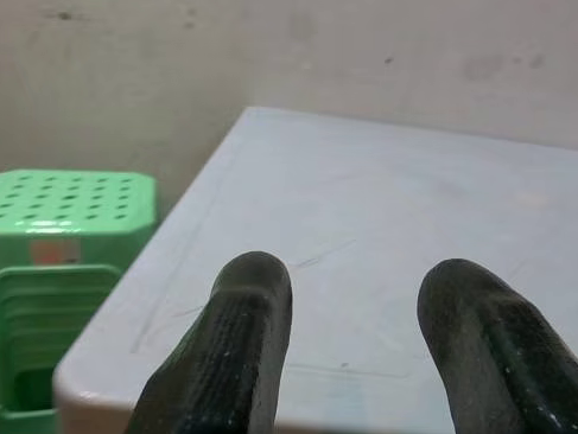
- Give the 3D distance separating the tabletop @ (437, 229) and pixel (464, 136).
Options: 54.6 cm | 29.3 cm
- 54.6 cm
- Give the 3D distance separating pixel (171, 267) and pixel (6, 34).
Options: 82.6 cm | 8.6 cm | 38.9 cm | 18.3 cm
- 82.6 cm
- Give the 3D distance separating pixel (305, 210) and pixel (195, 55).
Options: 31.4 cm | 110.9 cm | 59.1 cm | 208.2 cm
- 59.1 cm
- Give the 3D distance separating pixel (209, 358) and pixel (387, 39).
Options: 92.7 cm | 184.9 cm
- 92.7 cm
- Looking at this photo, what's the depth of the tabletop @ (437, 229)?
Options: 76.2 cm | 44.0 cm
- 44.0 cm
